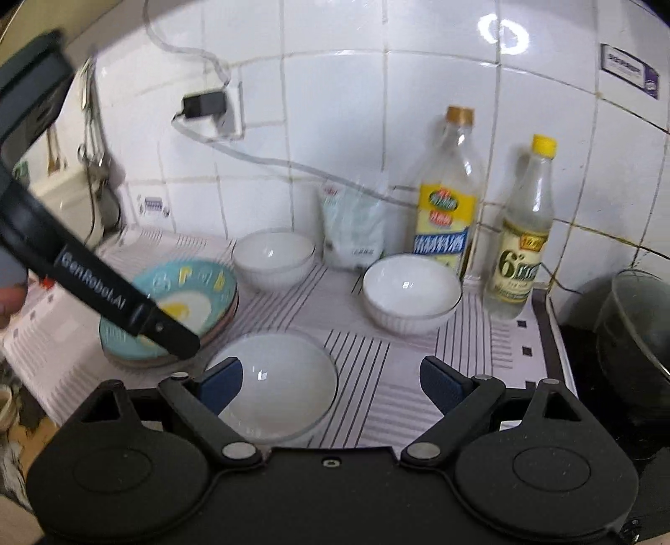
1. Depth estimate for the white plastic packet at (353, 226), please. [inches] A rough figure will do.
About 17 in
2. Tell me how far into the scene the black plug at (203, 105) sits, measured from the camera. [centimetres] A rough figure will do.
About 36 cm
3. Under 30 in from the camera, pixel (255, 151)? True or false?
True
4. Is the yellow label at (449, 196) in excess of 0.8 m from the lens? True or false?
False
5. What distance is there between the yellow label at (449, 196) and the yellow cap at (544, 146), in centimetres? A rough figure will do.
About 13 cm
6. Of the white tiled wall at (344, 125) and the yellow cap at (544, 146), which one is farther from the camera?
The white tiled wall
